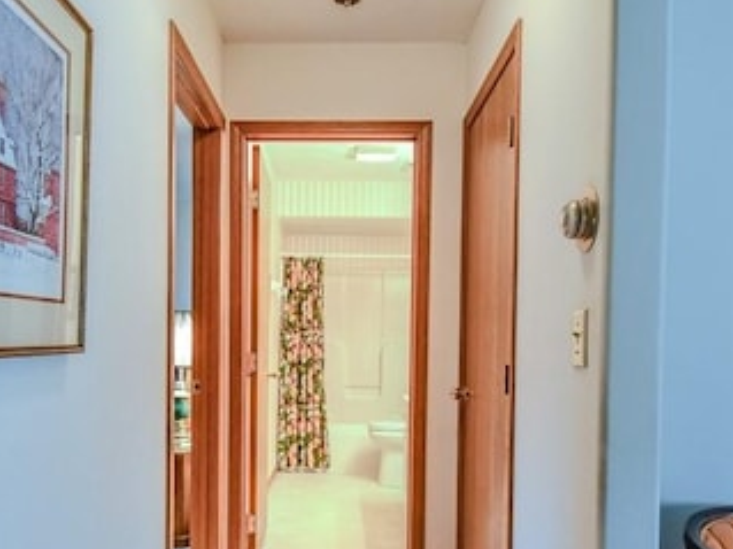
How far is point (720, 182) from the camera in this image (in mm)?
1951

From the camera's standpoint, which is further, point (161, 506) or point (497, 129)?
point (497, 129)

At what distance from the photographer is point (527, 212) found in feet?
6.26

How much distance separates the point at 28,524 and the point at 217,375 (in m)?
1.66

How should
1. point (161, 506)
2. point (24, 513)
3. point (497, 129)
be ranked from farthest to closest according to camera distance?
point (497, 129) > point (161, 506) > point (24, 513)

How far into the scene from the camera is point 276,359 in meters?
4.98

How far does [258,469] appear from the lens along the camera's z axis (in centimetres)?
323

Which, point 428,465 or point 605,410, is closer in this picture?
point 605,410

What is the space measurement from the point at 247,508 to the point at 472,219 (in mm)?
1643

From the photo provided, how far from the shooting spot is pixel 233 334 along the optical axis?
2902mm

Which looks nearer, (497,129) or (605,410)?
(605,410)

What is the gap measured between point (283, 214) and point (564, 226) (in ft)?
12.7

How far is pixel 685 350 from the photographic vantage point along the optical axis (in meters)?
1.91

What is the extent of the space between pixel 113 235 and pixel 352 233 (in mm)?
4114

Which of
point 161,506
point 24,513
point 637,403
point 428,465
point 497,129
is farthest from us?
point 428,465

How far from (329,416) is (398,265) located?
1489 millimetres

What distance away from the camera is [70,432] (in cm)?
126

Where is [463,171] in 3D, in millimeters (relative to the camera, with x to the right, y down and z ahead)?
(414, -441, 2957)

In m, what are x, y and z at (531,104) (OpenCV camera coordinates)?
(0.45, -0.46, 1.89)

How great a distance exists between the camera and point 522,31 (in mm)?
2021

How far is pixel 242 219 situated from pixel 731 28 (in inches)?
75.4

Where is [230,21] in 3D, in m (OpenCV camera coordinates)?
(-0.57, -1.02, 2.74)

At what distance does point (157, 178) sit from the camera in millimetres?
1863
